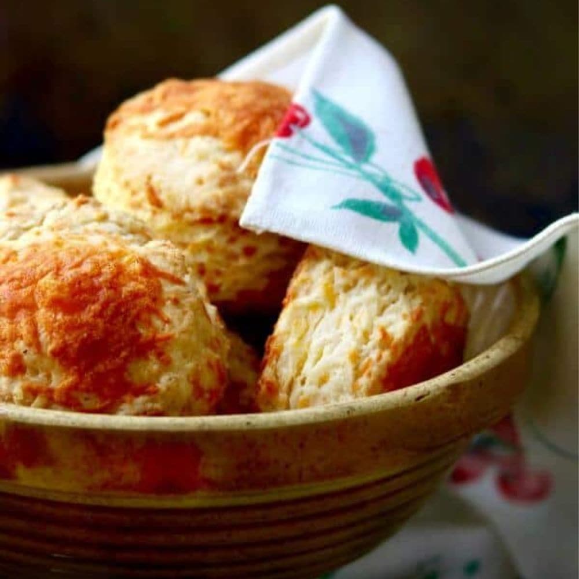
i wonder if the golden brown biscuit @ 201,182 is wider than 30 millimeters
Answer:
Yes.
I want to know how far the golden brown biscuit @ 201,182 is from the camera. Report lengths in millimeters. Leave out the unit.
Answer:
437
